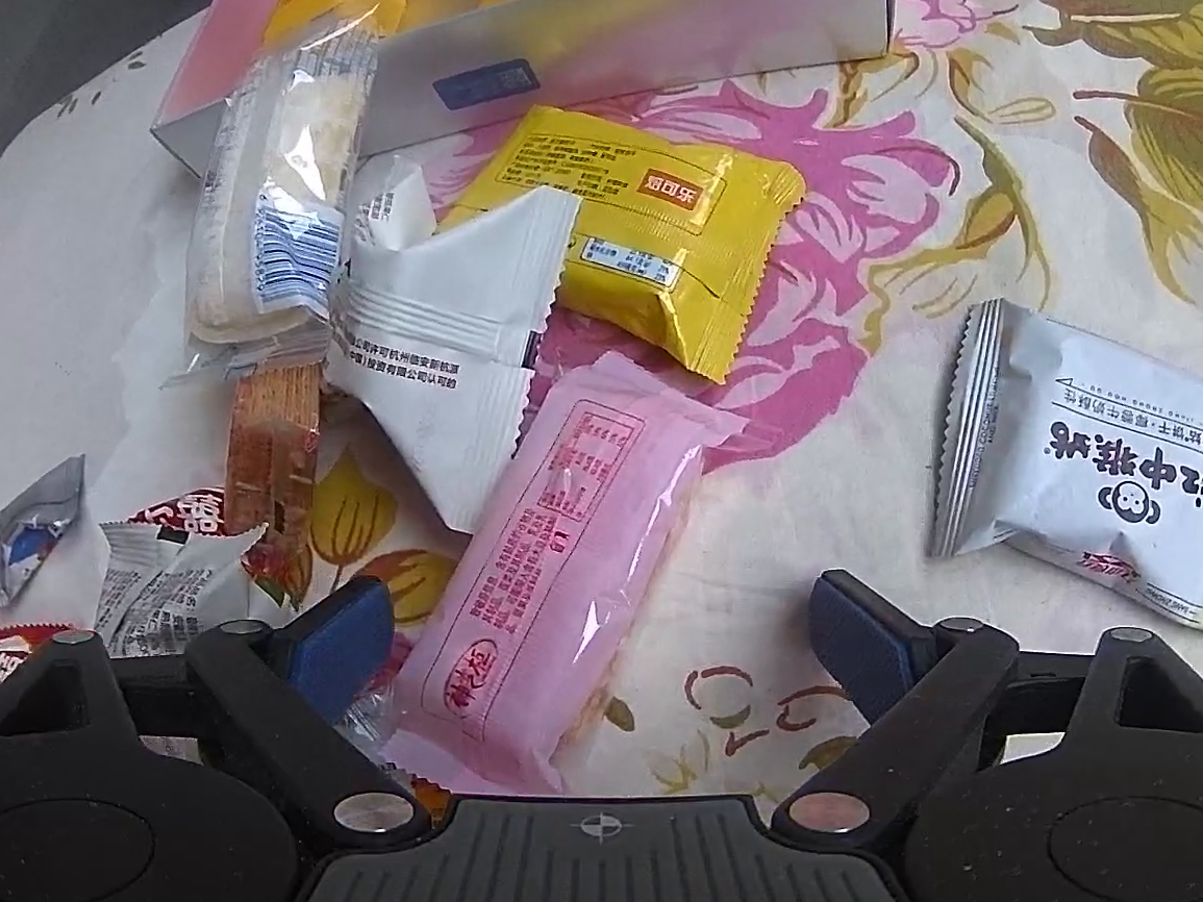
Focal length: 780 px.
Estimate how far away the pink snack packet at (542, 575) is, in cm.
15.8
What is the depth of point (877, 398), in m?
0.172
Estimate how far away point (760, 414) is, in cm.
17.8
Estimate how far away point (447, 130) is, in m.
0.244
